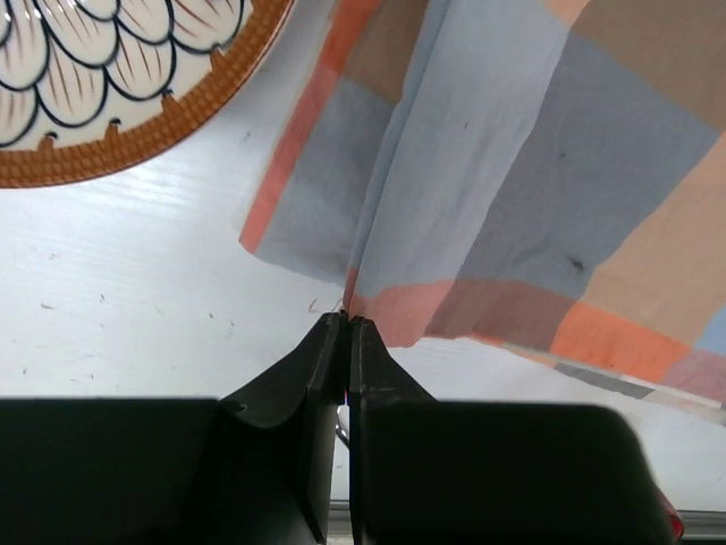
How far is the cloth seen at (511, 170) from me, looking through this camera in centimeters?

20.2 centimeters

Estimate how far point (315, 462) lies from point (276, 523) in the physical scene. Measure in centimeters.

1.8 centimeters

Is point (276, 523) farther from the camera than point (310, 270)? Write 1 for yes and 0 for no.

0

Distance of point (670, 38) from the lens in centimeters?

17.7 centimeters

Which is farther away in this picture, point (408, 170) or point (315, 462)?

Point (408, 170)

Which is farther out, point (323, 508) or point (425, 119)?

Point (425, 119)

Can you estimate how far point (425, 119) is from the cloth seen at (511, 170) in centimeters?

5.1 centimeters

